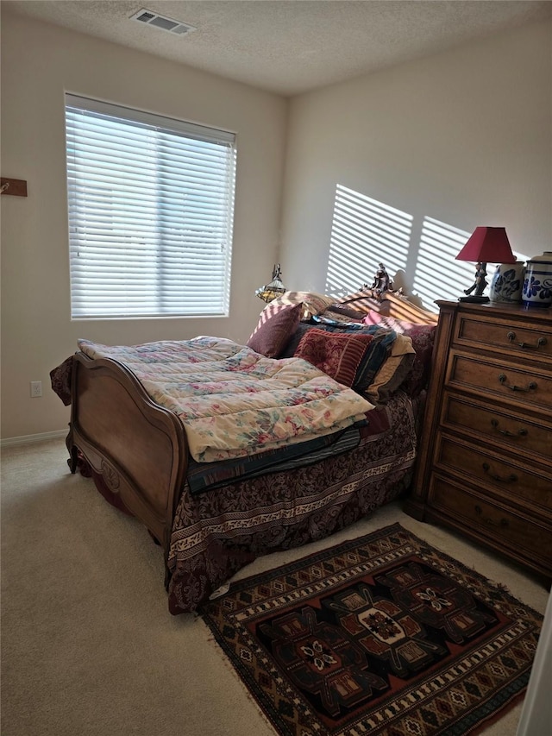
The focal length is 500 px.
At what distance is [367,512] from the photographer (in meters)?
2.66

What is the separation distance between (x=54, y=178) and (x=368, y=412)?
8.33 ft

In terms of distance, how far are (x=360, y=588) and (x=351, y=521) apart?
18.3 inches

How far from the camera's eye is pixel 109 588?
81.8 inches

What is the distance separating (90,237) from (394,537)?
280 centimetres

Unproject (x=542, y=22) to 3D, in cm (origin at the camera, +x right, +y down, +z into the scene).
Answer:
(136, -176, 257)

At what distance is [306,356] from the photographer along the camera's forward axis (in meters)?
2.90

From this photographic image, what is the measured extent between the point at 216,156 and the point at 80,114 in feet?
3.50

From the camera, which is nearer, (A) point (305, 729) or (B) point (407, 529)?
(A) point (305, 729)

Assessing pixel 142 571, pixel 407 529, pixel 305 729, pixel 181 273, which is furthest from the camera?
pixel 181 273

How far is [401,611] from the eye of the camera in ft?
6.72

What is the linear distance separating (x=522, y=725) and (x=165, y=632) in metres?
1.36

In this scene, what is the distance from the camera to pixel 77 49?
321 centimetres

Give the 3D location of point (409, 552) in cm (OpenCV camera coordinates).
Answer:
(65, 90, 245)

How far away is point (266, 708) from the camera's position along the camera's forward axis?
5.21ft

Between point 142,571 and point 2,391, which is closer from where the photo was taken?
point 142,571

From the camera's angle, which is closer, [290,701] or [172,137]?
[290,701]

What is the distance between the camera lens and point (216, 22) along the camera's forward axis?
288cm

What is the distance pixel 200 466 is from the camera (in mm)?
1918

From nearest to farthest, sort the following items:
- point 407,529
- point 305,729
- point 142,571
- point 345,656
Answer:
point 305,729, point 345,656, point 142,571, point 407,529

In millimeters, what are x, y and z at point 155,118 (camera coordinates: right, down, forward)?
(-873, -1808, 3646)

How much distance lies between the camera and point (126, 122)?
11.7 feet

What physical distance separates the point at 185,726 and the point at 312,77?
391cm
